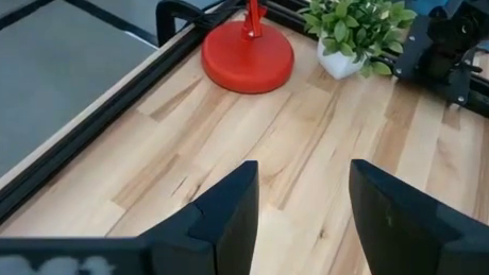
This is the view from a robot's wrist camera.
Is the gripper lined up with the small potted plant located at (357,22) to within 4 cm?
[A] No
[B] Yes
A
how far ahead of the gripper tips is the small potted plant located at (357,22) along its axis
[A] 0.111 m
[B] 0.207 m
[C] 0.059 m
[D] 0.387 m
D
